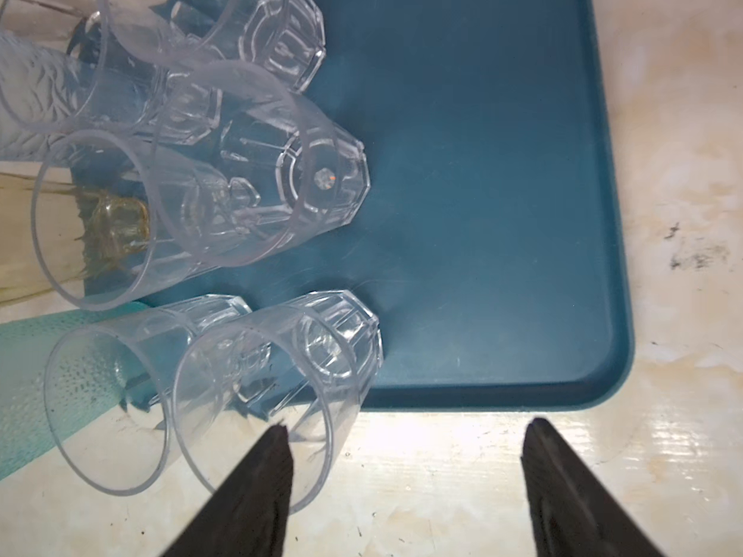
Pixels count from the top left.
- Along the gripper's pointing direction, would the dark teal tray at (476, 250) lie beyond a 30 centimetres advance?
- No
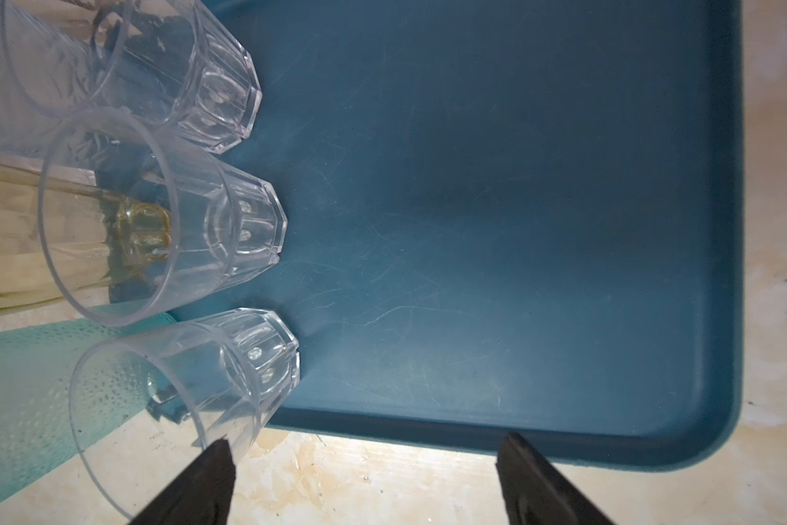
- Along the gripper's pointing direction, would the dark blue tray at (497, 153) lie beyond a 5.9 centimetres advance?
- Yes
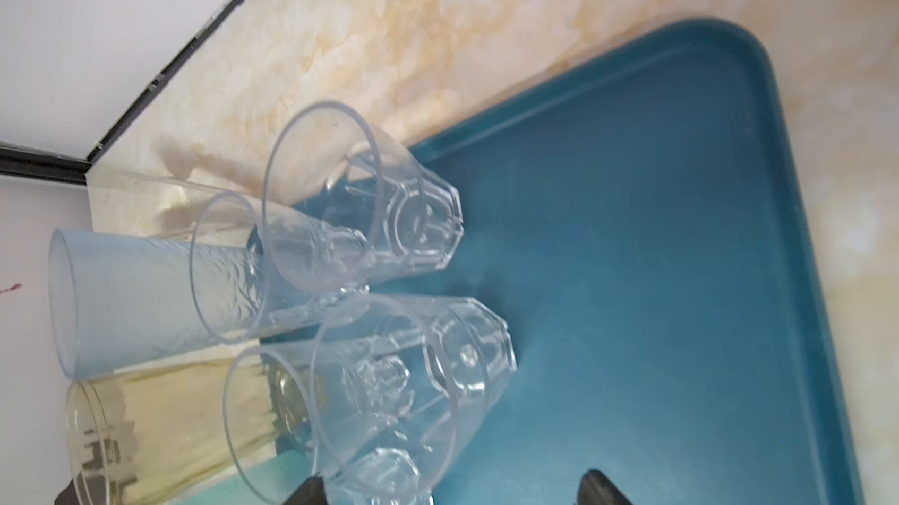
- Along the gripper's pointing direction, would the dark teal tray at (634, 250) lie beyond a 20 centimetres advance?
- No
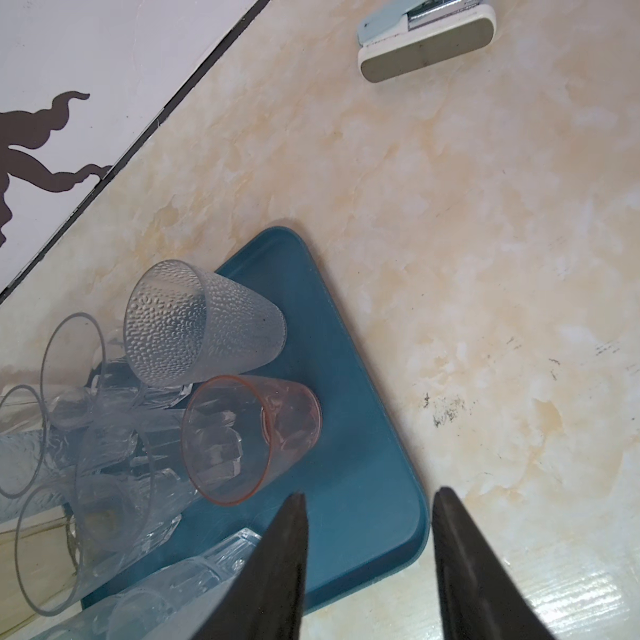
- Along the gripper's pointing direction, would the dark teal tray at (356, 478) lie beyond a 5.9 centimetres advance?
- Yes
